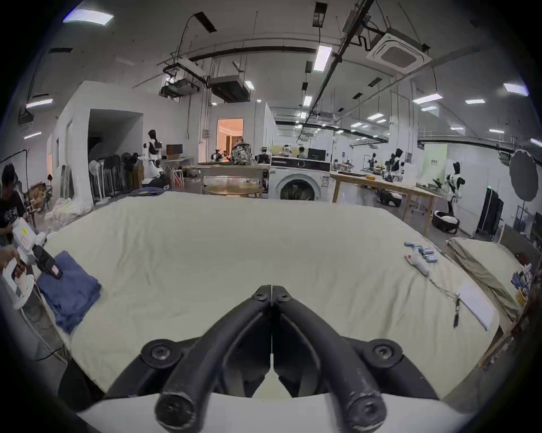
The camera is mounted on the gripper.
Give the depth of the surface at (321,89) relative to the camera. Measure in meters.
4.548
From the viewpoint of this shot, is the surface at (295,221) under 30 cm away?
No
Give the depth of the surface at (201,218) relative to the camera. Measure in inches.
27.1
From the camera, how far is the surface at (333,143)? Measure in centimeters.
710.0
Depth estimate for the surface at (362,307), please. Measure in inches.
11.4
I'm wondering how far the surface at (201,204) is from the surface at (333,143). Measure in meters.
8.007
